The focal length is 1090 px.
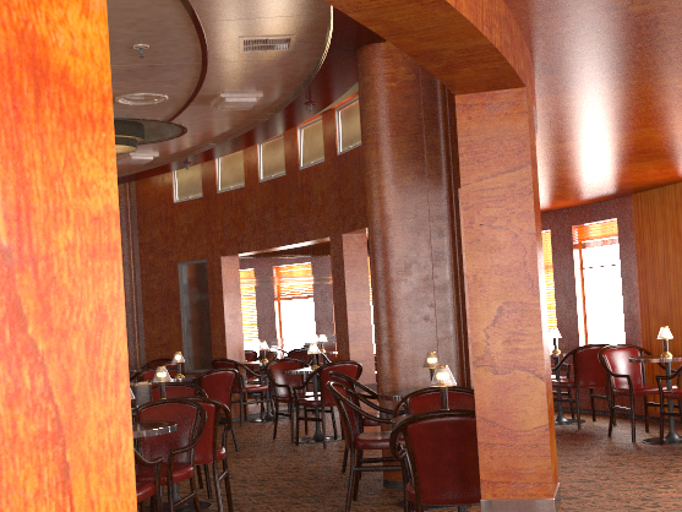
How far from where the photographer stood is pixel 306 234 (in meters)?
11.7

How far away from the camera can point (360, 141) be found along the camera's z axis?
1047 centimetres

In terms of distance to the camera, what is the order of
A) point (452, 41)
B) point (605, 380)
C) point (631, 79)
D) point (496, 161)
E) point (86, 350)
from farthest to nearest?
point (605, 380) > point (631, 79) > point (496, 161) > point (452, 41) > point (86, 350)

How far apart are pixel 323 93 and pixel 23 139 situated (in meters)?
8.13

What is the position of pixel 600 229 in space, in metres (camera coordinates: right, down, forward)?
(2.76, -0.28, 11.60)

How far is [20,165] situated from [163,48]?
6.53 m

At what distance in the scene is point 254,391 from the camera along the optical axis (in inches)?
506

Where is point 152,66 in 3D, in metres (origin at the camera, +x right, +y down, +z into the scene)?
(-1.43, -1.43, 8.23)

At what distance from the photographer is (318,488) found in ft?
25.7

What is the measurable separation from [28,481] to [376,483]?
674cm

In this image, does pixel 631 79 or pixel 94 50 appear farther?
pixel 631 79

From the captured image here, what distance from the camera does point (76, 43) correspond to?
1484mm

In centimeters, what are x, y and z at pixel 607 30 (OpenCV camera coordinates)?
(99, -84, 410)

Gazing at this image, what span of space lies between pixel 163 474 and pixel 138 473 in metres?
0.17

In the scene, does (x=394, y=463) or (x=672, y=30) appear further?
(x=394, y=463)

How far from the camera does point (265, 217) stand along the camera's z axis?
1261 centimetres

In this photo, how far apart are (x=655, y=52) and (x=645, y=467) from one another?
4.22 meters

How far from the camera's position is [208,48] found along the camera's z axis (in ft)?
25.6

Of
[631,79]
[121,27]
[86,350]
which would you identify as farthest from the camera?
[121,27]

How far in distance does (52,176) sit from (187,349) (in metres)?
12.9

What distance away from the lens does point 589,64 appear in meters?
4.68

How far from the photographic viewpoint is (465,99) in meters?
4.12

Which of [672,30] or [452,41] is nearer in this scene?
[452,41]
